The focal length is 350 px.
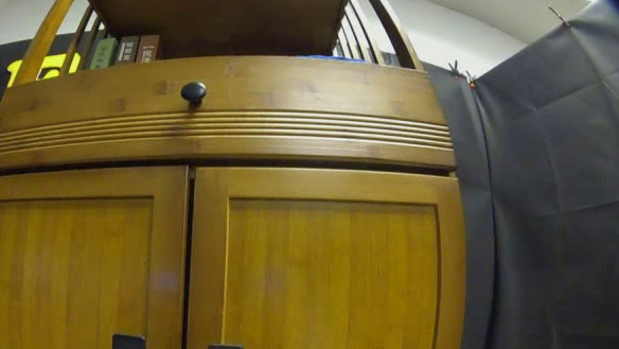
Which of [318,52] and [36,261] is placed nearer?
[36,261]

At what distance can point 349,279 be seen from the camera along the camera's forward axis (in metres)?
0.29

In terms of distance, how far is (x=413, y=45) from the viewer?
1.38 m

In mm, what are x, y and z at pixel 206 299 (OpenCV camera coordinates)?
(-85, 121, 260)

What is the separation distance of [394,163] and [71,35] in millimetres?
1137

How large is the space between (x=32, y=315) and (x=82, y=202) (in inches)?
5.63

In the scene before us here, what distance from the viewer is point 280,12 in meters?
0.75

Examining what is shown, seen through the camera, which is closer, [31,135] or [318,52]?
[31,135]

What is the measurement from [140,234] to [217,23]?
0.70 metres

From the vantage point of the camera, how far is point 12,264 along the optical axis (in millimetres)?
229

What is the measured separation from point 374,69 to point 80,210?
0.38 metres

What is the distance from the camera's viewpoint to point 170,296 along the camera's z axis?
0.841ft

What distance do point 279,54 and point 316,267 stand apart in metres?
0.77

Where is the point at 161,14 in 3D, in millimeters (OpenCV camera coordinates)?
(-312, -466, 698)

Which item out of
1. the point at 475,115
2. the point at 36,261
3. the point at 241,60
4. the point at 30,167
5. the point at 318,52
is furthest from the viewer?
the point at 475,115

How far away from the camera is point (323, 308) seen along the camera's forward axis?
0.908ft

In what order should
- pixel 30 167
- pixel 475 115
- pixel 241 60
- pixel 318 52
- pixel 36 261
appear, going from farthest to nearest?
1. pixel 475 115
2. pixel 318 52
3. pixel 241 60
4. pixel 30 167
5. pixel 36 261

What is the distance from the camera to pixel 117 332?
0.23m

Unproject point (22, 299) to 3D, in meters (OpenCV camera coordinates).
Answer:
(-0.273, 0.130, 0.218)

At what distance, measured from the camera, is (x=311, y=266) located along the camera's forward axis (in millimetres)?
288

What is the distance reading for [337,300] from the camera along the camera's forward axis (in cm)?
28.1

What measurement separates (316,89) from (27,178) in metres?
0.33

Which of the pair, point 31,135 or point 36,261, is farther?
point 31,135
